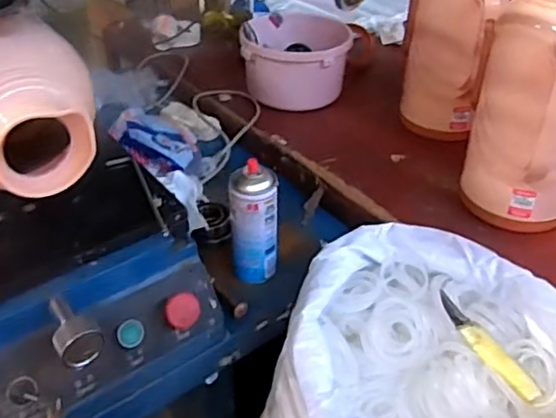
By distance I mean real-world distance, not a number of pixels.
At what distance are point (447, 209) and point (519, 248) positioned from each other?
0.368 ft

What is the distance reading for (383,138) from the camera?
97.0 centimetres

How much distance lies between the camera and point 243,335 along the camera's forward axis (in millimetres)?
740

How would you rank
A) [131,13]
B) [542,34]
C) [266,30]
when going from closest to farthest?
[542,34], [266,30], [131,13]

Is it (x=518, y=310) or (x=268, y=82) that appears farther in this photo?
(x=268, y=82)

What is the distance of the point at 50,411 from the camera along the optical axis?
596 mm

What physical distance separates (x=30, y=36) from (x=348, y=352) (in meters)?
0.47

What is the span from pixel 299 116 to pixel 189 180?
27.2cm

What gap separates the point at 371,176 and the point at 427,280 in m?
0.23

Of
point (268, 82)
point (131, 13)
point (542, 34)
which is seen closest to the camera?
point (542, 34)

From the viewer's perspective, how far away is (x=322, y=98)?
3.333ft

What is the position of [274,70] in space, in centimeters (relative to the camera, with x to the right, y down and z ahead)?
(-0.5, -24.4, 98.2)

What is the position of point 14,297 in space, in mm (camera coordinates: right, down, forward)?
(-258, 82, 585)

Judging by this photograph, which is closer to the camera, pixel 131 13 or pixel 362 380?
pixel 362 380

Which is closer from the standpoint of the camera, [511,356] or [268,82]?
[511,356]

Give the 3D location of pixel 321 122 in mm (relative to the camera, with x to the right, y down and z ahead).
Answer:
(76, -158, 1016)

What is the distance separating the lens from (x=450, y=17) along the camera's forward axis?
85.1cm

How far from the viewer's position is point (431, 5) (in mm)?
863

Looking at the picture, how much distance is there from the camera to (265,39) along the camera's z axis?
3.656 ft

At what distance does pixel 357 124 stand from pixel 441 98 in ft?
0.49

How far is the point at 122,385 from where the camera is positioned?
0.64 meters

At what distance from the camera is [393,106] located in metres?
1.02

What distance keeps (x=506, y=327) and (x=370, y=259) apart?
170mm
